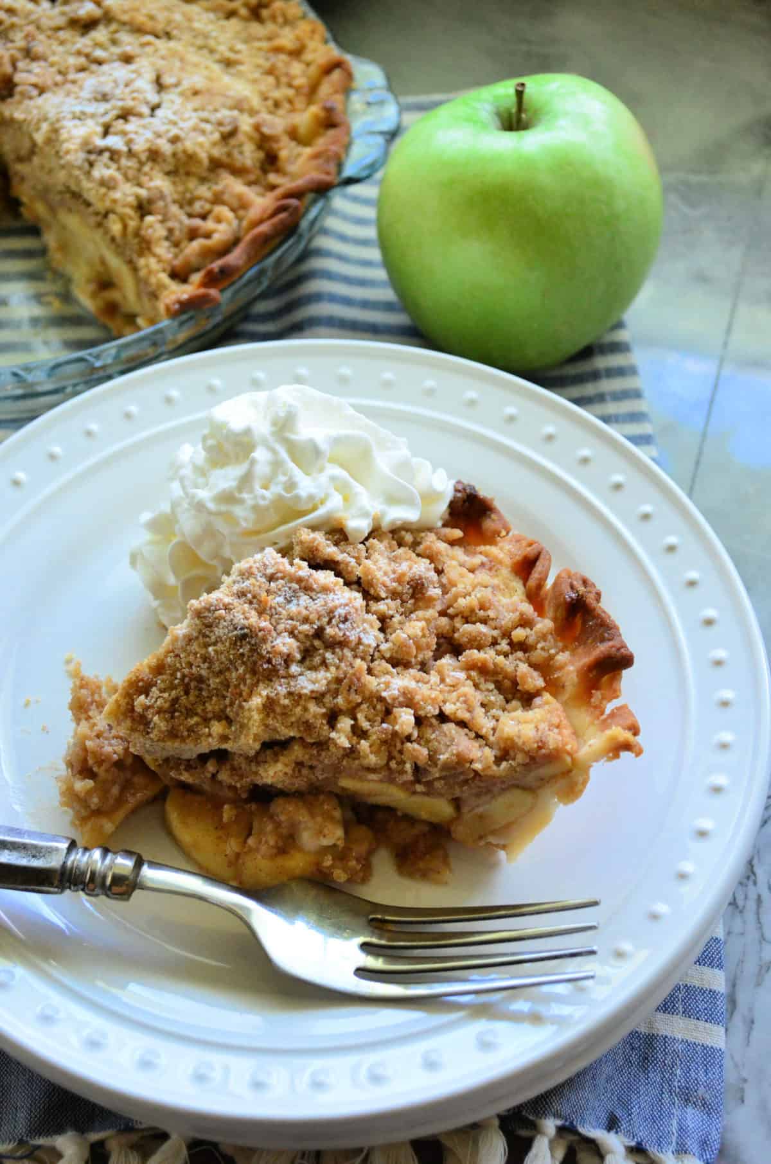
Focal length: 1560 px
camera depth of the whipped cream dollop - 356 millimeters
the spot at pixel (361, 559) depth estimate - 354 millimeters
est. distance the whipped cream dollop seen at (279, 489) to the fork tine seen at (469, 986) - 118 millimeters
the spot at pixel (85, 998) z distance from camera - 318 millimeters
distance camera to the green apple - 421 millimeters
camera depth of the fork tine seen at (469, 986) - 312 millimeters
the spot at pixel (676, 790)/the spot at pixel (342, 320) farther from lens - The spot at pixel (342, 320)
